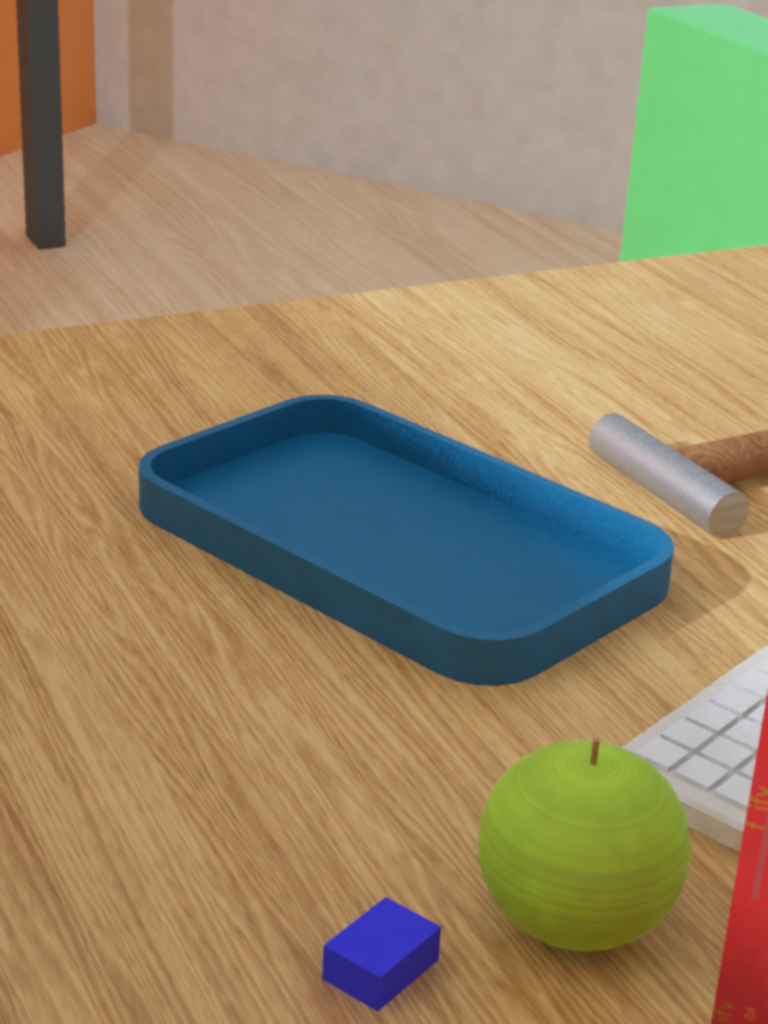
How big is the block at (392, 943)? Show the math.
Actual size ≈ 3.9 cm
Opposite edges: (339, 988), (423, 917)
Size in the image = √((423 - 339)² + (988 - 917)²) = 110 px
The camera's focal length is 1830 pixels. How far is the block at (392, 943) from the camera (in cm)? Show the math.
Depth = focal length × actual size / size in the image = 1830 × 3.9 / 110 = 64.9 cm
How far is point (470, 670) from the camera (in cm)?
81.8
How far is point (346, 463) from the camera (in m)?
1.013
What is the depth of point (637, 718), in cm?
80.2
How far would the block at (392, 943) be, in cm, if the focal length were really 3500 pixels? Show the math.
Depth = focal length × actual size / size in the image = 3500 × 3.9 / 110 = 124.1 cm
